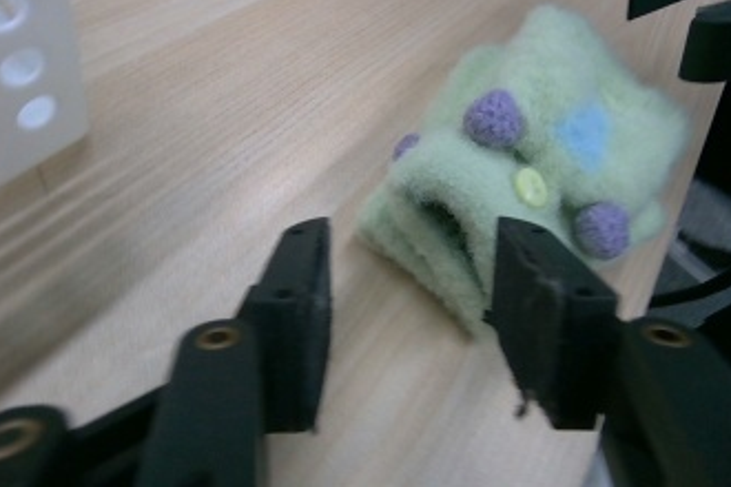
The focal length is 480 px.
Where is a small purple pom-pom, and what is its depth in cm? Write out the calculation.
Pixel: (492, 116)
Edge pixels: (481, 98), (505, 146)
Span in pixels = √((505 − 481)² + (146 − 98)²) = 54 px
Actual span ≈ 1.5 cm
Depth = focal length × actual span / span in pixels = 480 × 1.5 / 54 = 13.3 cm
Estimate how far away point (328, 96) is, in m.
0.176
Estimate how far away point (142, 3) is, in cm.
16.5
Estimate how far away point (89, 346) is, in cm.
11.3
